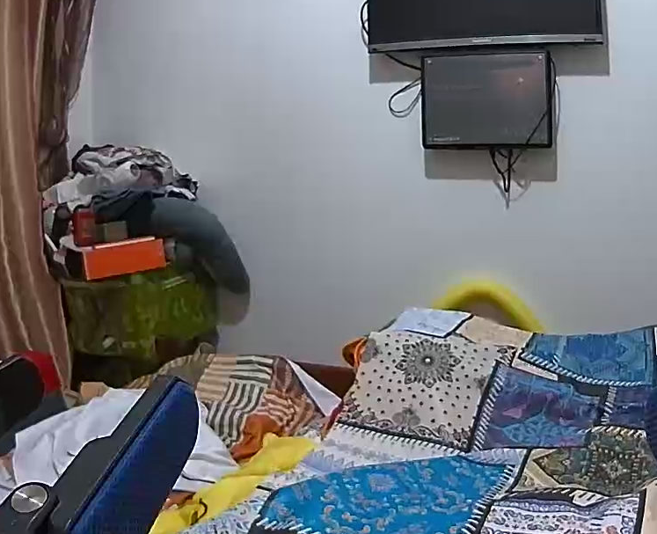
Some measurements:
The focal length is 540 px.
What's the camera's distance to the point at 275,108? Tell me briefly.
About 1.9 m.
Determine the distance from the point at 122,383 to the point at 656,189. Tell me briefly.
Straight line: 1.9 m.
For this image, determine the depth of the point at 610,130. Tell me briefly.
Roughly 1.4 m.
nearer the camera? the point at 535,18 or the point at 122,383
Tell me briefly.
Going with the point at 535,18.
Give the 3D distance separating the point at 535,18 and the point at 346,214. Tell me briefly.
~0.9 m
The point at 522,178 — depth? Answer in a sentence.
The camera is 1.6 m from the point at 522,178.
